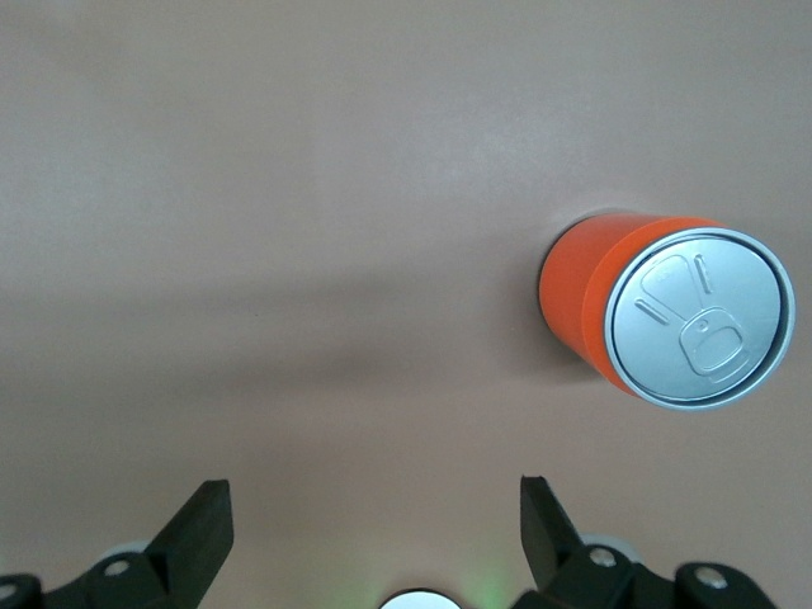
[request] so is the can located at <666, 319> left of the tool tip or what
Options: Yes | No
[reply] No
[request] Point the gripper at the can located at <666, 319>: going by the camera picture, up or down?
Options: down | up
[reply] up
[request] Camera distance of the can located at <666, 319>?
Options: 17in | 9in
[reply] 17in
